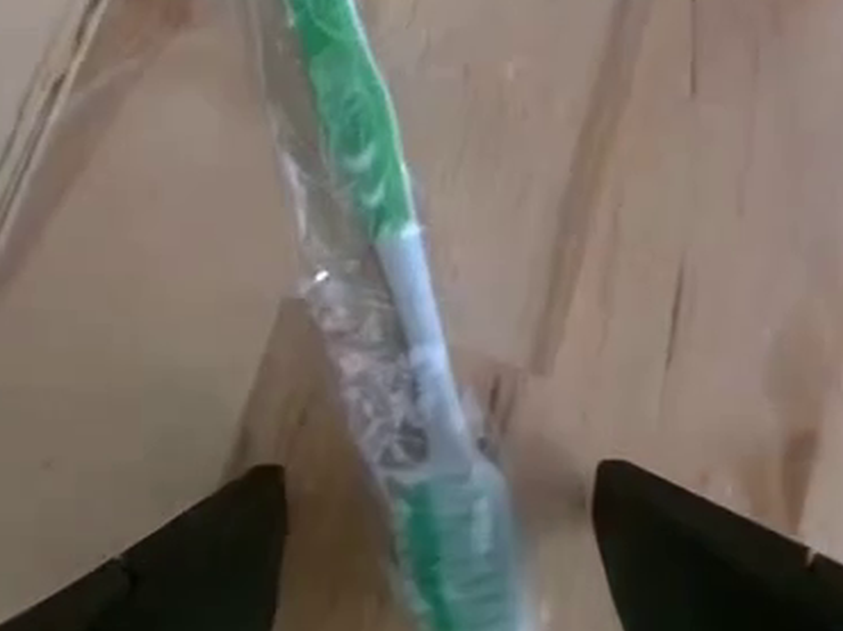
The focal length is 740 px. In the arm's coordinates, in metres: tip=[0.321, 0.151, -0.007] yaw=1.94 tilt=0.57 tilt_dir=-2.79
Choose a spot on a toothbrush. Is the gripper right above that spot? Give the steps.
Toothbrush: at (454, 534)
Going straight down, the gripper lands at: (449, 488)
Offset right in the image ≈ 0.001 m
Offset up in the image ≈ -0.007 m
Image right, in the arm's axes = (cos(yaw), sin(yaw)) = (cos(1.94), sin(1.94)) = (-0.361, 0.933)
Image up, in the arm's axes = (-sin(yaw), cos(yaw)) = (-0.933, -0.361)
Move = offset right · image right + offset up · image up = 0.001 · (-0.361, 0.933) + (-0.007) · (-0.933, -0.361) = (0.006, 0.003) m
Goal = tip + move = (0.321, 0.151) + (0.006, 0.003) = (0.327, 0.154) m
Distance to move = √(0.006² + 0.003²) = 0.007 m
Lined up (within 0.02 m)? 0.007 < 0.02, so yes
